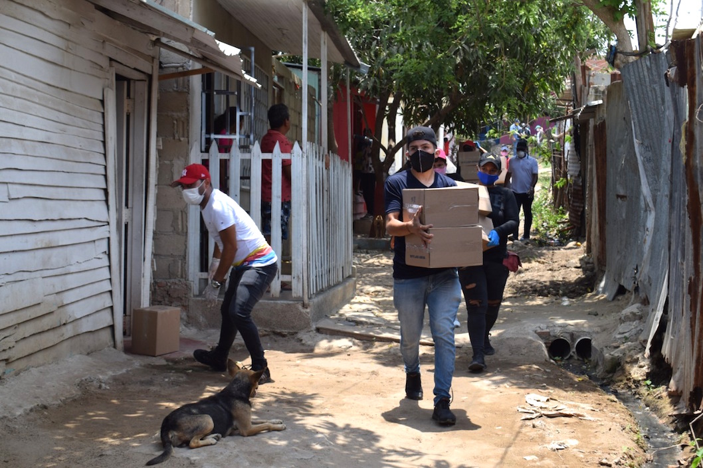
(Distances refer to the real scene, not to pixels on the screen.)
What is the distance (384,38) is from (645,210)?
24.4 feet

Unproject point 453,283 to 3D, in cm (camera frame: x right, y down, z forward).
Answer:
(68, 33, 506)

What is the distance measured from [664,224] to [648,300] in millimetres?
906

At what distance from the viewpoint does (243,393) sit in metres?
4.57

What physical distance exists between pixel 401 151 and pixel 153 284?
1896 centimetres

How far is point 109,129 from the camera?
20.9 feet

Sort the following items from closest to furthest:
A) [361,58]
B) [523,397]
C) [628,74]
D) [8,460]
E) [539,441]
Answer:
1. [8,460]
2. [539,441]
3. [523,397]
4. [628,74]
5. [361,58]

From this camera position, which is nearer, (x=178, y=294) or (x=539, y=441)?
(x=539, y=441)

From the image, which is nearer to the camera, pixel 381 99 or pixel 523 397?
pixel 523 397

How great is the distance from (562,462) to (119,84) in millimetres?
5005

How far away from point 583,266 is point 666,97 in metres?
4.88

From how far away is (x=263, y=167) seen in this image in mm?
7730

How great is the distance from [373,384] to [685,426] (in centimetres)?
231

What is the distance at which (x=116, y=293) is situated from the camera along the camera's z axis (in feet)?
21.4

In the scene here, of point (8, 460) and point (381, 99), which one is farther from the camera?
point (381, 99)

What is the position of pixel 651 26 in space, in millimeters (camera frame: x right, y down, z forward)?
(3272, -2261, 8336)

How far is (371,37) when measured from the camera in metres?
14.4

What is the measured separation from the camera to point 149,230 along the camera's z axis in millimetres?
7090

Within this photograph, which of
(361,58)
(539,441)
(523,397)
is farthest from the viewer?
(361,58)

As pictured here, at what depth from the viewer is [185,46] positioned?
7.11 m

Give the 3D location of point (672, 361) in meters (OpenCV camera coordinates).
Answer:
(2.24, 0.89, 5.33)

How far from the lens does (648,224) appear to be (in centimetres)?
692

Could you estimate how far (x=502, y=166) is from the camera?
22.1 feet
